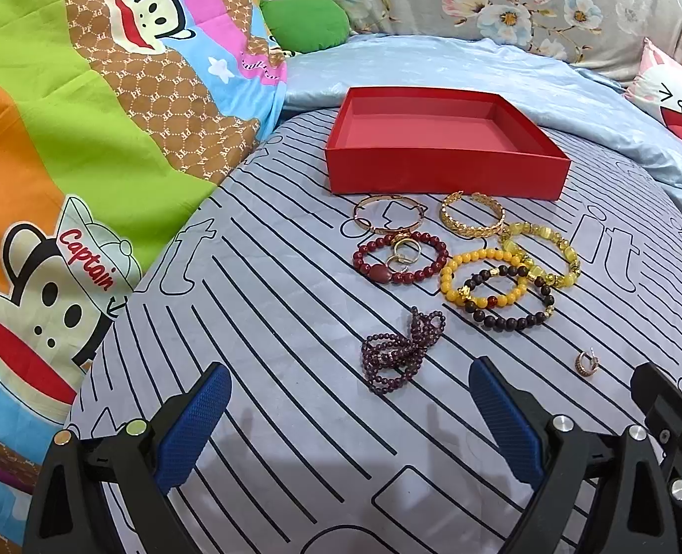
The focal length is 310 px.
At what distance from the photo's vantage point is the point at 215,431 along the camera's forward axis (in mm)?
152

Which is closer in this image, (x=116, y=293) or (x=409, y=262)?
(x=409, y=262)

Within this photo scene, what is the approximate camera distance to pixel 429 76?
0.486 m

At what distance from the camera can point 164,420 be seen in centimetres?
7.2

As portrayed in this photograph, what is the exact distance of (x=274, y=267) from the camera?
0.234 meters

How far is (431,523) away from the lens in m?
0.109

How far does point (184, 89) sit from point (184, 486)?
475 millimetres

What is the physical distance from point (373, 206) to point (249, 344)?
163 millimetres

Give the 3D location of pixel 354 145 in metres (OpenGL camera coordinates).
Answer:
(0.016, 0.166, -0.361)

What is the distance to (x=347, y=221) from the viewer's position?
0.864ft

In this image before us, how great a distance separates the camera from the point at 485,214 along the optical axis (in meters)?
0.252

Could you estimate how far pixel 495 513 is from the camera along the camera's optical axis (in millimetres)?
105

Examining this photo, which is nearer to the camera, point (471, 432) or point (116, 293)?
point (471, 432)

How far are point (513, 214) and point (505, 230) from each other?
0.034 metres

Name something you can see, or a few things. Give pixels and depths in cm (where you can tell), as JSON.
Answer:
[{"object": "purple beaded strand", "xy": [399, 349]}, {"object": "empty red box", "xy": [442, 170], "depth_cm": 25.7}, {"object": "striped bedsheet", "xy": [268, 349], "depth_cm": 18.8}]

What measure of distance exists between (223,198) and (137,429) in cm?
28.4

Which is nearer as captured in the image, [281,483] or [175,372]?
[281,483]

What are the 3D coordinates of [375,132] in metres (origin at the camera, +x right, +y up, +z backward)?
(0.047, 0.197, -0.383)
